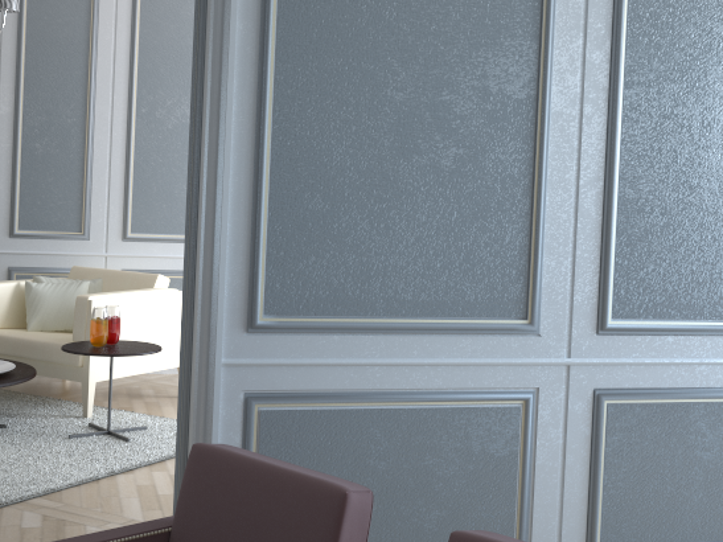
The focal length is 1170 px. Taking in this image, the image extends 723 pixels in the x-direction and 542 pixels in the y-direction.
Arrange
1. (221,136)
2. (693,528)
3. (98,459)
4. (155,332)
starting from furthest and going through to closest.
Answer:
(155,332), (98,459), (693,528), (221,136)

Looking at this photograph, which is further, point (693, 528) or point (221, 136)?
point (693, 528)

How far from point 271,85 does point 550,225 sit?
0.87 m

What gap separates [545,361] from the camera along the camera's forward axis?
330 cm

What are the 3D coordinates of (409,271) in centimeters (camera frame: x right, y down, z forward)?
(13, 0, 318)

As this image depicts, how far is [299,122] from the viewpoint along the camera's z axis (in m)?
3.07

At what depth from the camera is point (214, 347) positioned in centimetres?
307

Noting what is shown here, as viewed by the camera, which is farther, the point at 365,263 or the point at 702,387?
the point at 702,387

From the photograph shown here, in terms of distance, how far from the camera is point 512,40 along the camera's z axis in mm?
3195

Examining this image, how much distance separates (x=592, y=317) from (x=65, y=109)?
3977 millimetres

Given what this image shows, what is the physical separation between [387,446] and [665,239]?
999 millimetres

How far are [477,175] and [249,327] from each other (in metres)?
0.74

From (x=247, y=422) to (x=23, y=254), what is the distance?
146 inches

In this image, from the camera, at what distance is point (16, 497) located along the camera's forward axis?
412 cm

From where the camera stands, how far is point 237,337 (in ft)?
10.1

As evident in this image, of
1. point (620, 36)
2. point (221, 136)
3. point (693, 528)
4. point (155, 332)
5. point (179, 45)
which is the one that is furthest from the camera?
point (179, 45)

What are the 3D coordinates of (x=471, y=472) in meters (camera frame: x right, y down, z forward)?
(0.31, 0.56, 3.28)

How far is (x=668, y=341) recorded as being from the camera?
3.40 metres

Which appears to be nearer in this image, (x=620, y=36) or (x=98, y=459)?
(x=620, y=36)

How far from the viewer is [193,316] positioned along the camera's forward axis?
3.13m

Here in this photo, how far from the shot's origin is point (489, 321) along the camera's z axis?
3.25m

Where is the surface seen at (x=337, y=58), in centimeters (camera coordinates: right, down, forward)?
(-6, -56, 308)

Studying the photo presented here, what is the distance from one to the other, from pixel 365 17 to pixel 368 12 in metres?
0.02
